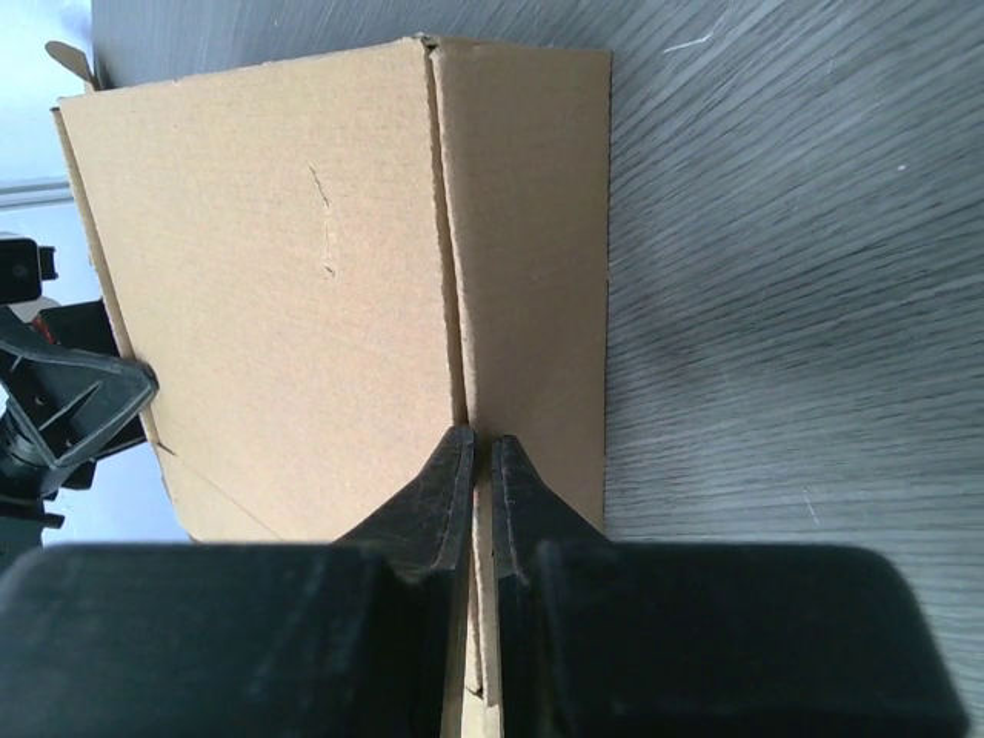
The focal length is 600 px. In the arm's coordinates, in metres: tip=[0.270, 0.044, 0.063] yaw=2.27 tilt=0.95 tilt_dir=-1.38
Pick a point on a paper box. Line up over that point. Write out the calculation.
Paper box: pixel (291, 263)
Where the gripper would land: (547, 412)
Error right in the image ≈ -0.070 m
Error up in the image ≈ 0.032 m
Image right, in the arm's axes = (cos(yaw), sin(yaw)) = (cos(2.27), sin(2.27)) = (-0.644, 0.765)
Image up, in the arm's axes = (-sin(yaw), cos(yaw)) = (-0.765, -0.644)
Move = error right · image right + error up · image up = -0.070 · (-0.644, 0.765) + 0.032 · (-0.765, -0.644) = (0.021, -0.074) m
Target = tip + move = (0.270, 0.044) + (0.021, -0.074) = (0.291, -0.030) m
Distance to move = √(0.021² + (-0.074)²) = 0.077 m
Lined up before moving (within 0.02 m)? 0.077 ≥ 0.02, so no
